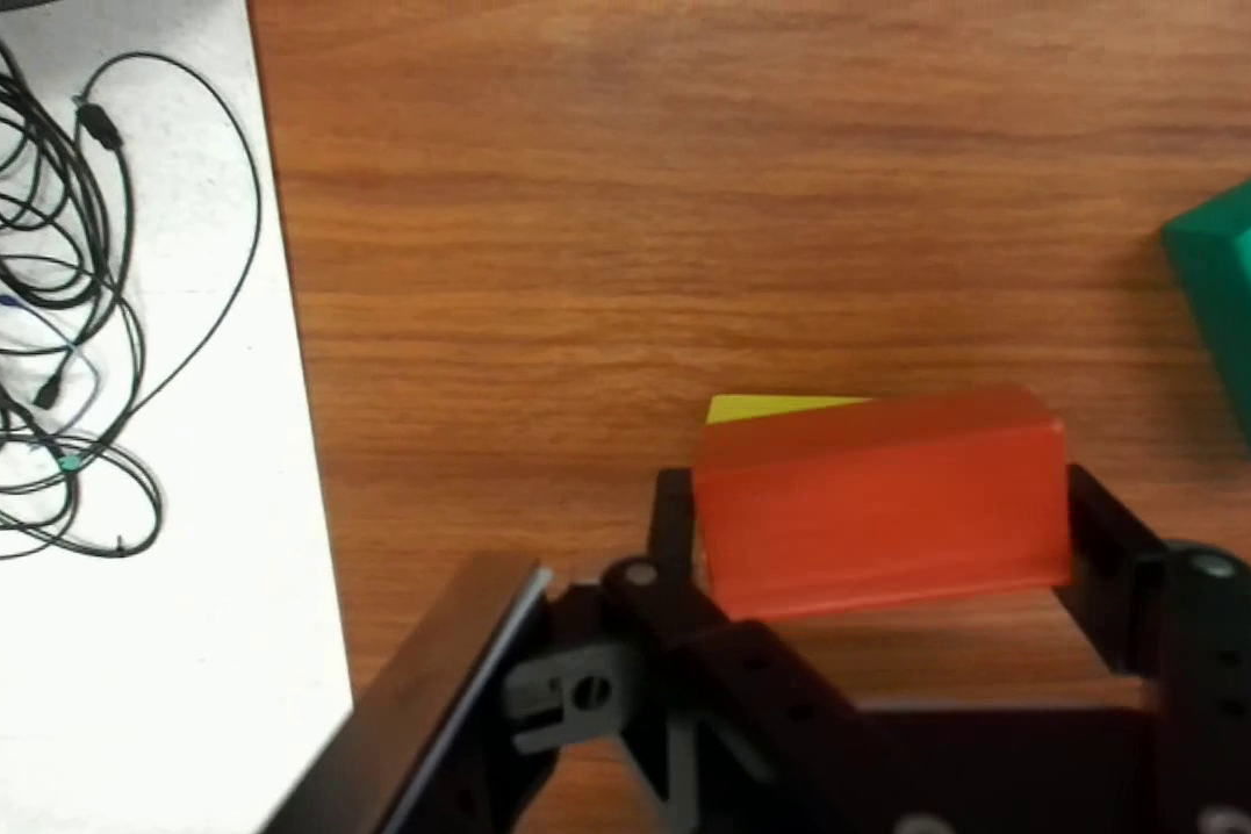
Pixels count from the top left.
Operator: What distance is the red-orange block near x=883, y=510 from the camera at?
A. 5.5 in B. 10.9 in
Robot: A.
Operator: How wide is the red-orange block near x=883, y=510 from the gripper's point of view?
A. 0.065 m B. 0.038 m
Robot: B.
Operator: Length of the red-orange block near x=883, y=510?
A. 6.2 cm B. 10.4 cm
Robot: A.
